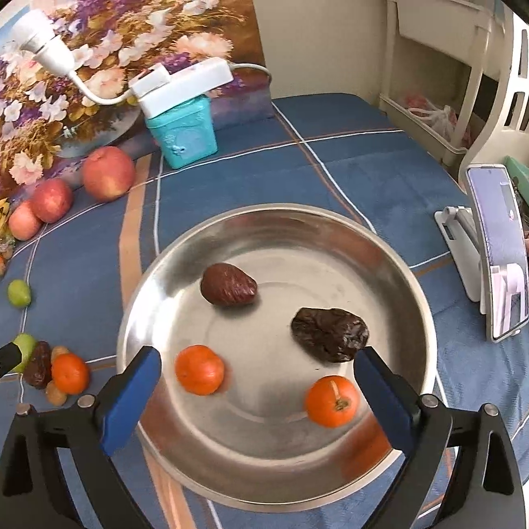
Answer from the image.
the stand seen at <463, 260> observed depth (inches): 8
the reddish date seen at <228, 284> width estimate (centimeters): 5
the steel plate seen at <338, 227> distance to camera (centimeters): 20
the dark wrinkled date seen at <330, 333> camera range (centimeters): 16
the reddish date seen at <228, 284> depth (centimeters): 19
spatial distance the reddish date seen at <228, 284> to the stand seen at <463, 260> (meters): 0.24
